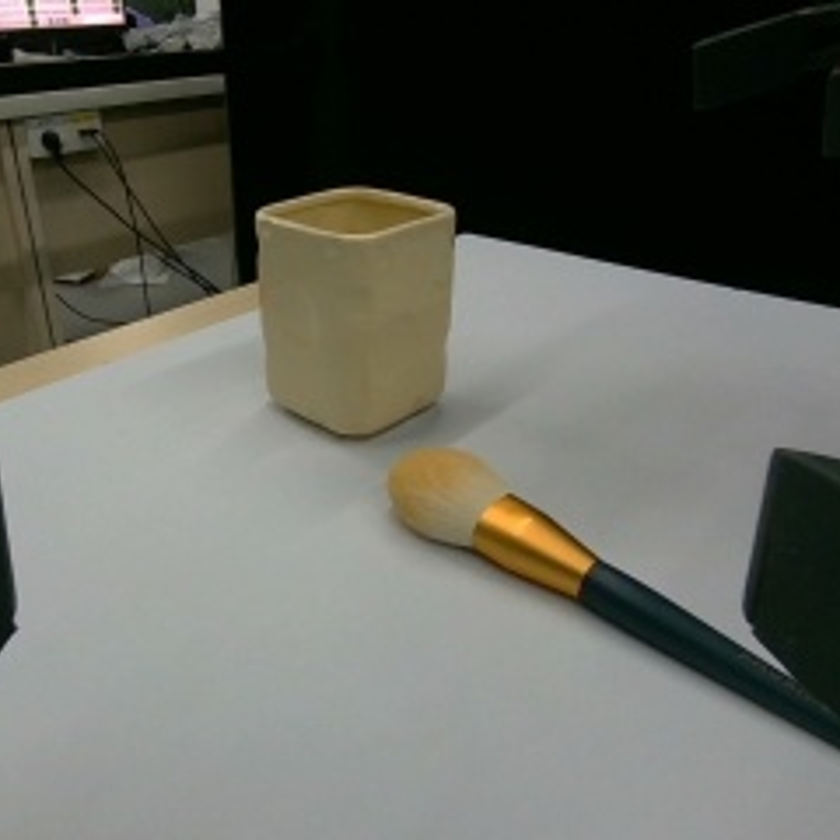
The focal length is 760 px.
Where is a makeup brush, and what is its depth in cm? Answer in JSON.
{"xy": [460, 509], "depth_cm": 31.1}
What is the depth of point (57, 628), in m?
0.285
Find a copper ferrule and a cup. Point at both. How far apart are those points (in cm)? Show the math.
Copper ferrule: at (523, 540), depth: about 29.8 cm
Cup: at (351, 239), depth: about 34.5 cm
Difference in the image plane: about 14.5 cm
Depth difference = 34.5 - 29.8 = 4.7 cm
Distance = sqrt(difference in the image plane^2 + depth difference^2) = sqrt(14.5^2 + 4.7^2) = 15.2 cm
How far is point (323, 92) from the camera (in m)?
1.096
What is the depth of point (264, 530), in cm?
33.6
